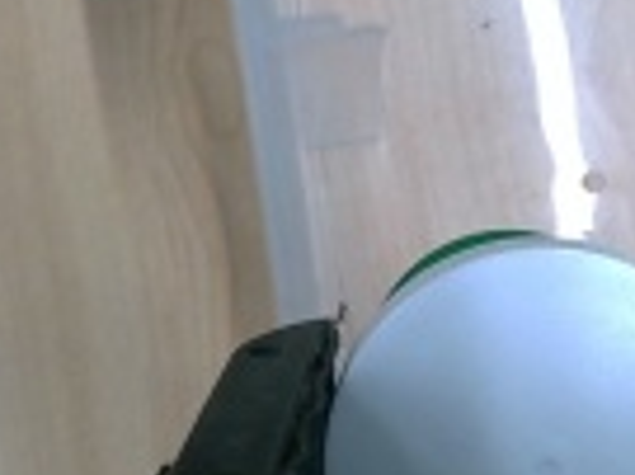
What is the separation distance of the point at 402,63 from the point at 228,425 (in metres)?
0.189

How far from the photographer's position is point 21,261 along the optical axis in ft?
0.870

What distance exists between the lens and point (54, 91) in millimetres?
268

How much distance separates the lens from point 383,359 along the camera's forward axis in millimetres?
90

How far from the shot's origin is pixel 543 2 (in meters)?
0.261

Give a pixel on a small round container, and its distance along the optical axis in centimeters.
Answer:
(543, 453), 8.8 centimeters

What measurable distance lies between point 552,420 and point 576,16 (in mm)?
192

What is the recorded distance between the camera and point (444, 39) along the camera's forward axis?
0.262 meters

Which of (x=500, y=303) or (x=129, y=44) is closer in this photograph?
(x=500, y=303)

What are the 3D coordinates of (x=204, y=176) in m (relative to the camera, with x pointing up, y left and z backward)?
(0.015, 0.027, -0.264)

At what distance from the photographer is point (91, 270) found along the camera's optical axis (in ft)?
0.865

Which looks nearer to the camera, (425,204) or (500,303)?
(500,303)

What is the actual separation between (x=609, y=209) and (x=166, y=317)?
4.53 inches

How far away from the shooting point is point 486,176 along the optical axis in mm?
259

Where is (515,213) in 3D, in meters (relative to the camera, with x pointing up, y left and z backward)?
(0.006, -0.051, -0.257)

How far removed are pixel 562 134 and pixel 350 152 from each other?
54mm

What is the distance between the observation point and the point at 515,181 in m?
0.258
